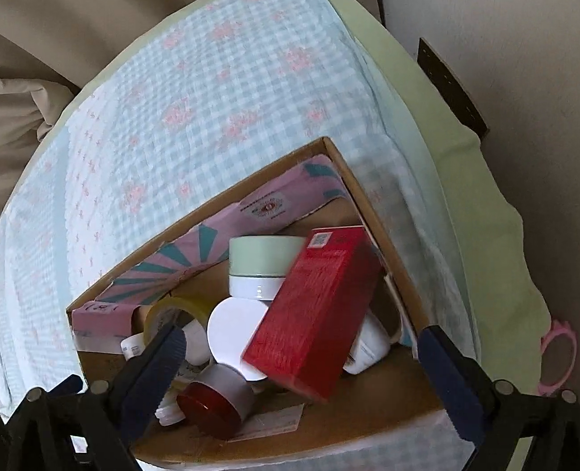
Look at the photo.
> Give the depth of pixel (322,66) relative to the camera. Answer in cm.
About 25.7 centimetres.
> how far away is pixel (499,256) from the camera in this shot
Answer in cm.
About 19.9 centimetres.
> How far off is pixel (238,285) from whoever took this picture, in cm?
About 19.2 centimetres.
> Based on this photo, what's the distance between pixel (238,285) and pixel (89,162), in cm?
About 41.1 centimetres.
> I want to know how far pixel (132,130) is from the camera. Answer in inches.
About 13.7 inches.
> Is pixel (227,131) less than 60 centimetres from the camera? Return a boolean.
True
